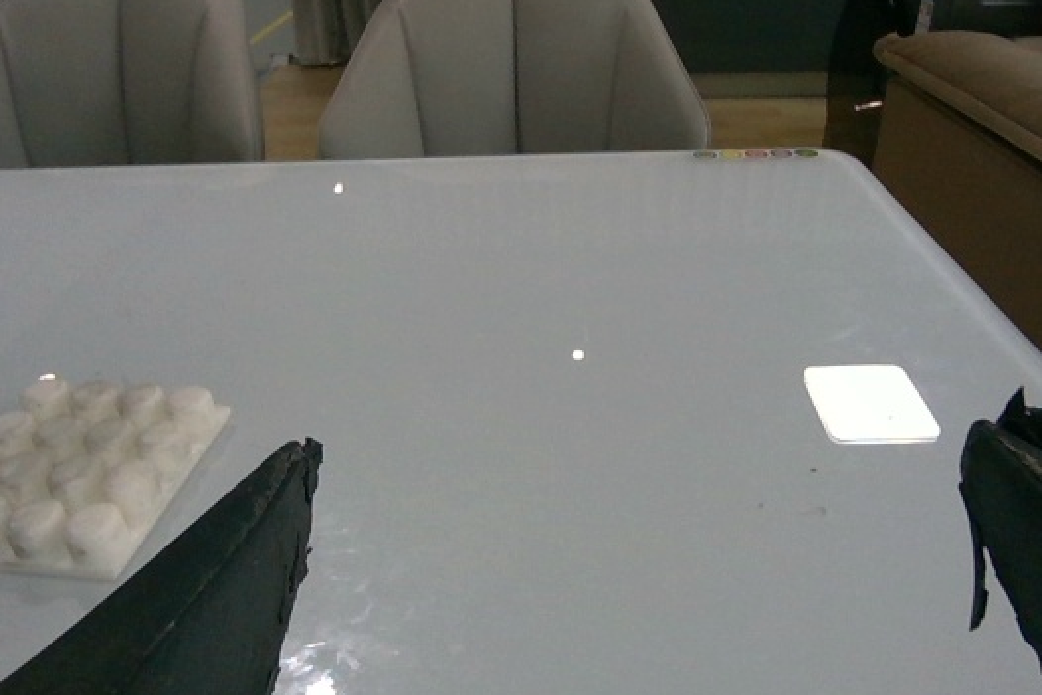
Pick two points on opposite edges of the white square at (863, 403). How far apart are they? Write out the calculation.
Real span ≈ 7.3 cm
Edge pixels: (815, 403), (926, 403)
Span in the image = 926 − 815 = 111 px
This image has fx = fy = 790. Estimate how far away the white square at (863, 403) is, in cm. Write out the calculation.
Distance = focal length × real span / span in the image = 790 × 7.3 / 111 = 52.0 cm
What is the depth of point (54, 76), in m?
1.01
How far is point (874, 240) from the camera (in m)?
0.71
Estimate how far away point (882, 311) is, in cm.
61.0
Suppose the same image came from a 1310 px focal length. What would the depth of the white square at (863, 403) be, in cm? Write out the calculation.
Distance = focal length × real span / span in the image = 1310 × 7.3 / 111 = 86.2 cm
